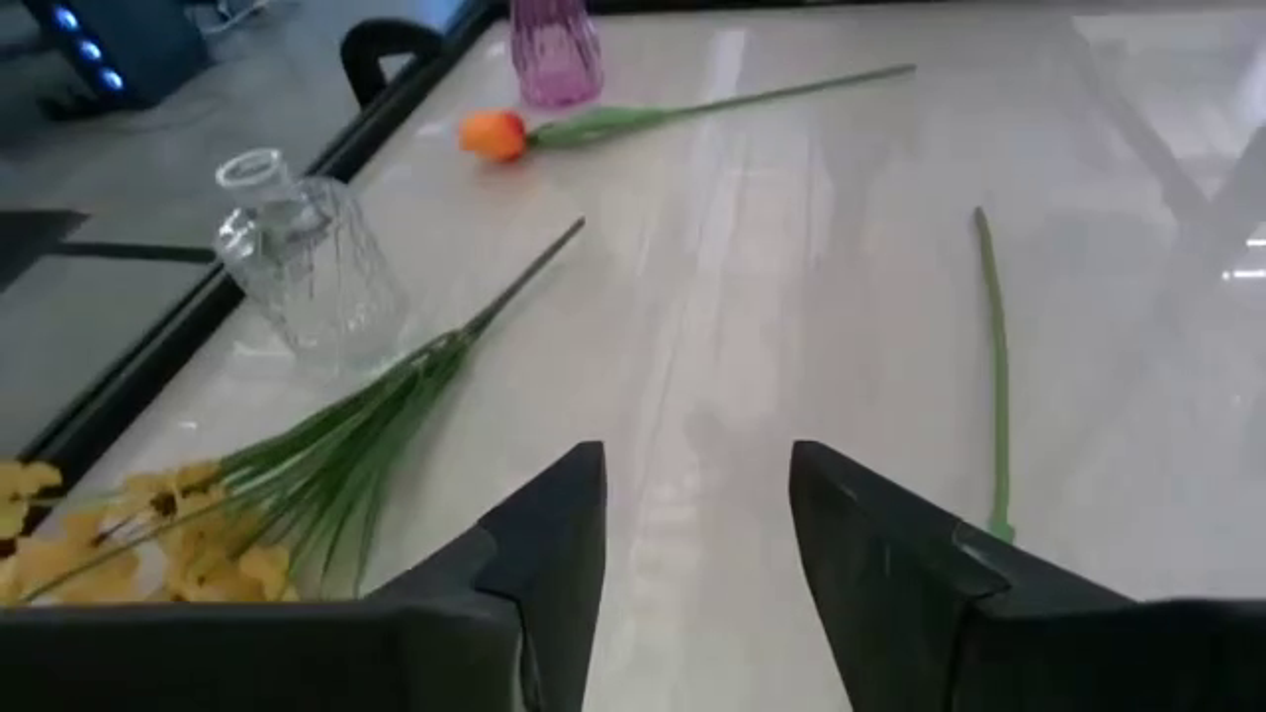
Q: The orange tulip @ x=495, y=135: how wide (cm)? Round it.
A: Approximately 4 cm.
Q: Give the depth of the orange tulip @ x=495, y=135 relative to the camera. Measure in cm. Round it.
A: Approximately 43 cm.
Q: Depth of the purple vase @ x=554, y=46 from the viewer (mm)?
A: Approximately 471 mm.
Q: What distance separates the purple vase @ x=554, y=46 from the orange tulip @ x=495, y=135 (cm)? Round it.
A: Approximately 10 cm.
